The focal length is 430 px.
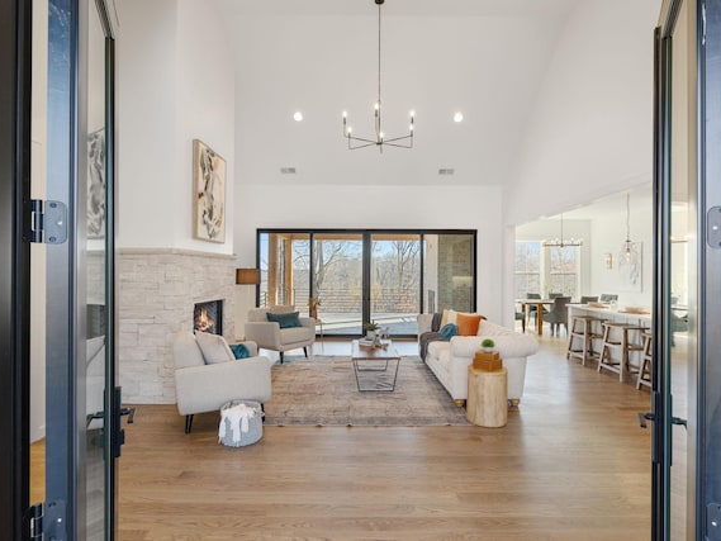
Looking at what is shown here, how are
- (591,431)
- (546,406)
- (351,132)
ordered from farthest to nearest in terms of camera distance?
1. (351,132)
2. (546,406)
3. (591,431)

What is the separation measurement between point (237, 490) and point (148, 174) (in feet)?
10.6

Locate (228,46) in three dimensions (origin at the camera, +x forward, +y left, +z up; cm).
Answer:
(601, 183, 311)

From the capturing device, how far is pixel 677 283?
118cm

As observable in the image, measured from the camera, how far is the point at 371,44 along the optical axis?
6329mm

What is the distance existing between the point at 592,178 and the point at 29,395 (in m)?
5.35

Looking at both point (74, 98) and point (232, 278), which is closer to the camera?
point (74, 98)

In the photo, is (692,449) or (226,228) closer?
(692,449)

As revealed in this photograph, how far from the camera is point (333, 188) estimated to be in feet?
28.5

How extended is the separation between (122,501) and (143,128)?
346 centimetres

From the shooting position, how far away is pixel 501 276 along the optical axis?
855 centimetres

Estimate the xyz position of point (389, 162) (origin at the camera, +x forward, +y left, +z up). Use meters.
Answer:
(8.14, -0.55, 2.04)

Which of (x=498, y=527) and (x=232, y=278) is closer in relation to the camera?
(x=498, y=527)

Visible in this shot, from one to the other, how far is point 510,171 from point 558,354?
3.45m

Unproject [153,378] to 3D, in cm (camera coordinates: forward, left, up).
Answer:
(442, 210, -109)

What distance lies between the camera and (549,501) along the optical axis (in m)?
2.58

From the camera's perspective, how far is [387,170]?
828cm

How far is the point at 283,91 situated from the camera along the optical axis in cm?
698

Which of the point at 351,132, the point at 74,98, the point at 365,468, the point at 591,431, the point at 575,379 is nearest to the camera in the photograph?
the point at 74,98

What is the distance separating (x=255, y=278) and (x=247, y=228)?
6.57 feet

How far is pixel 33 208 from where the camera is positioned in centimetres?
91

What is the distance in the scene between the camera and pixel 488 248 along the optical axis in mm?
8653

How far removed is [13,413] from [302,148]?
24.6ft
